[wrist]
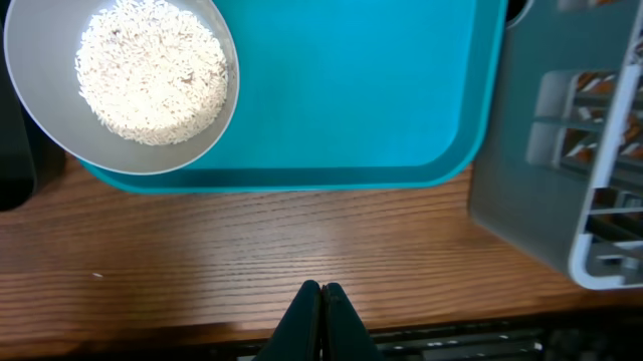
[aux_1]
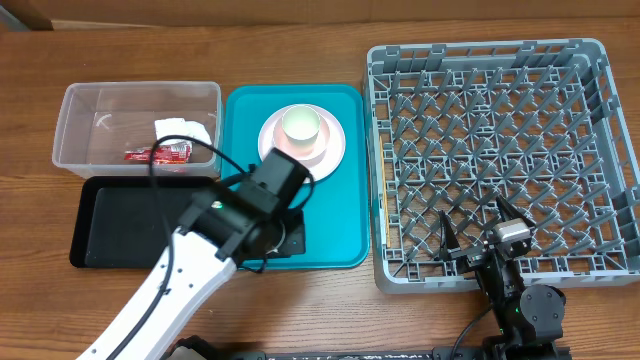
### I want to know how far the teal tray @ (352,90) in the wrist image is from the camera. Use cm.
24.4 centimetres

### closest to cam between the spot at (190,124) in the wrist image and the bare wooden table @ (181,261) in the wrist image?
the spot at (190,124) in the wrist image

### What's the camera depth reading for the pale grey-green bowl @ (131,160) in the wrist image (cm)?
20.3 centimetres

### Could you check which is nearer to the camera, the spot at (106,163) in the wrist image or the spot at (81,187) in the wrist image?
the spot at (106,163) in the wrist image

